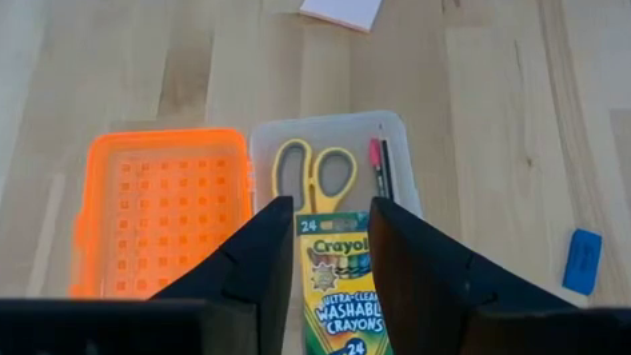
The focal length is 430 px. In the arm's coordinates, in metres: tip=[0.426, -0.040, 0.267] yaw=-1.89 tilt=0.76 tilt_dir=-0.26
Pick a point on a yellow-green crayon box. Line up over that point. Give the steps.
Yellow-green crayon box: pixel (339, 292)
Spot straight below the gripper: (328, 291)
Gap right in the image ≈ 0.008 m
Gap up in the image ≈ -0.001 m
Image right, in the arm's axes = (cos(yaw), sin(yaw)) = (cos(-1.89), sin(-1.89)) = (-0.314, -0.949)
Image up, in the arm's axes = (-sin(yaw), cos(yaw)) = (0.949, -0.314)
Move = gap right × image right + gap up × image up = 0.008 × (-0.314, -0.949) + (-0.001) × (0.949, -0.314) = (-0.003, -0.007) m
Goal = tip + move = (0.426, -0.040) + (-0.003, -0.007) = (0.423, -0.047) m
Distance to move = √((-0.003)² + (-0.007)²) = 0.008 m
Already lined up (within 0.02 m)? 0.008 < 0.02, so yes
